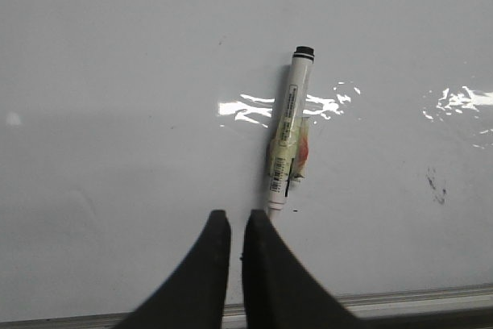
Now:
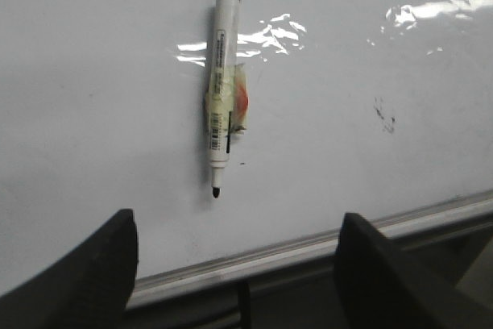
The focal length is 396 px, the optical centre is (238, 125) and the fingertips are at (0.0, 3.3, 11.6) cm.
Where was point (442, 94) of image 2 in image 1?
out of view
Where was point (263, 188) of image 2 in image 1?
[313, 238]
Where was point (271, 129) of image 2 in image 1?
[326, 182]
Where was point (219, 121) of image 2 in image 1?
[282, 165]
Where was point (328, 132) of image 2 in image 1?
[379, 194]
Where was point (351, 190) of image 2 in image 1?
[398, 256]
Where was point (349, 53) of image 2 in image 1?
[405, 122]
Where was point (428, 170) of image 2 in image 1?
[477, 248]
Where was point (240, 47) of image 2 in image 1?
[306, 103]
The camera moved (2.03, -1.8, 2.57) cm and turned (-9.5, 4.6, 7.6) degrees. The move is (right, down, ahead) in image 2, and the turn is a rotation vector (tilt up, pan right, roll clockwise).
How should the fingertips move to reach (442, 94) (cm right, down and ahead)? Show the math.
Match in image 1: out of view, so can't triangulate
Depth by eye ≈ 31.2 cm
Right of the camera ≈ 15.9 cm
Down from the camera ≈ -2.4 cm
From the fingertips = (right, down, depth) - fingertips = (15.9, -2.4, 31.2) - (0.0, 3.3, 11.6) = (15.9, -5.7, 19.6) cm
Between the fingers? no
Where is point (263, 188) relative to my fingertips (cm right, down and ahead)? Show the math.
Match in image 1: (313, 238)
Lens distortion: small
Without the rotation = (313, 238) rotated by (9.5, -4.6, -7.6) degrees = (288, 161)
Disparity in y = 161 - 188 = -27 px
Pixels from centre = 161 - 125 = 36 px
Depth = (focal length · move down - pixels from centre · move ahead) / disparity = (396 · (-1.8) - 36 · 2.57) / (-27) = (-712.8 - 92.52) / (-27) = -805.32 / (-27) = 29.8 cm
Right of the camera = (x - centre x) · depth / focal length = (263 - 238) · 29.8 / 396 = 1.9 cm
Down from the camera = (y - centre y) · depth / focal length = (188 - 125) · 29.8 / 396 = 4.7 cm
From the fingertips = (right, down, depth) - fingertips = (1.9, 4.7, 29.8) - (0.0, 3.3, 11.6) = (1.9, 1.4, 18.2) cm
Between the fingers? no
